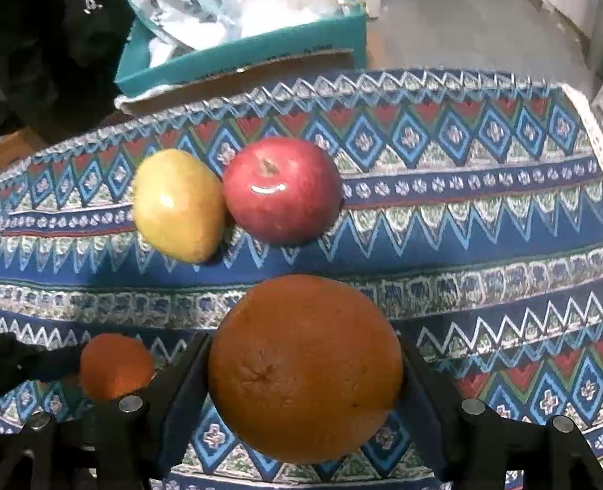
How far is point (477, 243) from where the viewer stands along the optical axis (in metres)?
0.206

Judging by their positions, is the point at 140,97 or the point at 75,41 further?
the point at 75,41

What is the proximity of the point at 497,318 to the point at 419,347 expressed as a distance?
56 mm

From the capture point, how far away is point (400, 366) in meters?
0.092

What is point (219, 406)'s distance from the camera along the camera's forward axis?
9.0 cm

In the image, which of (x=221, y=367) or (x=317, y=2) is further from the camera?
(x=317, y=2)

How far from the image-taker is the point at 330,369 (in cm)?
8.0

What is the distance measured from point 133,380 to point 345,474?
13.3 cm

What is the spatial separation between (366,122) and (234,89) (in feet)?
0.853

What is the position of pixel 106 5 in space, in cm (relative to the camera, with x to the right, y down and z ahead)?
(-31.2, -39.2, 36.1)

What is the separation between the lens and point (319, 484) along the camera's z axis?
15.8 cm

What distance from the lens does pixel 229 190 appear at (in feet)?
0.639

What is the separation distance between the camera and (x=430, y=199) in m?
0.224

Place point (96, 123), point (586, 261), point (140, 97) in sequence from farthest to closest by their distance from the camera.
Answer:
point (96, 123) > point (140, 97) > point (586, 261)

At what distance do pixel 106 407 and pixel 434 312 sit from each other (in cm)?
18.6

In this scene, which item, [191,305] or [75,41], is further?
[75,41]

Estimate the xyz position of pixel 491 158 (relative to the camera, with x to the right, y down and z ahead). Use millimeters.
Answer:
(148, -69, 223)

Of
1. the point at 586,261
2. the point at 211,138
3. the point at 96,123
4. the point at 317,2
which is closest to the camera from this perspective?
the point at 586,261

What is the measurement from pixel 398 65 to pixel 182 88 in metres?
0.654

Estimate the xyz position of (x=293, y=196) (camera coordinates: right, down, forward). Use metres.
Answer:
(-0.005, -0.027, 0.184)

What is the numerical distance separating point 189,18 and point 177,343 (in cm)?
45.5

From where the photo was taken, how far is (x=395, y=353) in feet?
0.303

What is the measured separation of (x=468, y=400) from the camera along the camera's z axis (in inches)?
2.83
